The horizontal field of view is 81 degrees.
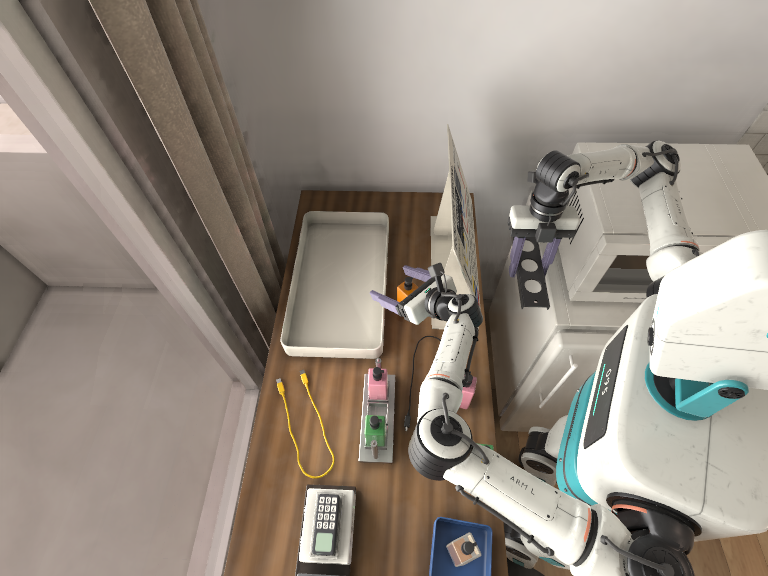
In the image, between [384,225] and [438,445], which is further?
[384,225]

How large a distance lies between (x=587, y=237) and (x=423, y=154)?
0.578 metres

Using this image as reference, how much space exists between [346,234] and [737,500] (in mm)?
1138

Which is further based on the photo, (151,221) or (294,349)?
(294,349)

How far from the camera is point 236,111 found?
133.6cm

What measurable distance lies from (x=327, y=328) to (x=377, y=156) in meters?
0.592

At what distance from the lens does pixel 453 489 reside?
3.376 feet

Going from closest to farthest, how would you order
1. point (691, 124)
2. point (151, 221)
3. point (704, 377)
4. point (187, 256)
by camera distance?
1. point (704, 377)
2. point (151, 221)
3. point (187, 256)
4. point (691, 124)

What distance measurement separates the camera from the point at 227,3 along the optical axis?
108.3cm

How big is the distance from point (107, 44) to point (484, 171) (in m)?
1.075

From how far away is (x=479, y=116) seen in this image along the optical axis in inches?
51.73

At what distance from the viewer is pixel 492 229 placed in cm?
172.8

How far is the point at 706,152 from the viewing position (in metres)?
1.194

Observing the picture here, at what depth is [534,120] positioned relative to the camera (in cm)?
131.7

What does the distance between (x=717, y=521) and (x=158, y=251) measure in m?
1.160

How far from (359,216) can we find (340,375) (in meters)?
0.526

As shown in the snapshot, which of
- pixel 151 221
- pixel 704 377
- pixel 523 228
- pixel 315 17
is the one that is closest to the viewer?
pixel 704 377

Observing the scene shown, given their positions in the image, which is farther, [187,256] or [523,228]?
[187,256]

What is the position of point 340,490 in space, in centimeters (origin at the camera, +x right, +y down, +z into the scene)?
(-9.3, 43.4, 95.9)

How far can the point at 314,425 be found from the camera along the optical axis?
1.116 m

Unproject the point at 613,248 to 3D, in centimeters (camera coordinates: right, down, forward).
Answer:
(53.8, -9.3, 104.8)

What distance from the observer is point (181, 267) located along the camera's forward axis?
3.868 ft

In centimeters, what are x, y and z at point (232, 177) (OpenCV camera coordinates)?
(-36.1, -26.3, 106.5)
